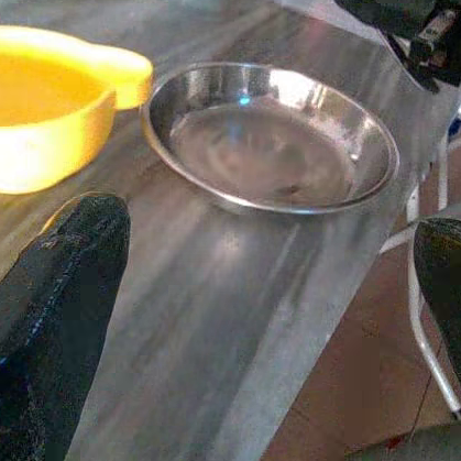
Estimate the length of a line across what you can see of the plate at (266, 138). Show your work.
Real span ≈ 15.9 cm
Opposite edges: (143, 126), (397, 152)
Span in the image = √((397 − 143)² + (152 − 126)²) = 255 px
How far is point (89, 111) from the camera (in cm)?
21.0
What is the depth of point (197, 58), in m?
0.402
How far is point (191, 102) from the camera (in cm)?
31.1
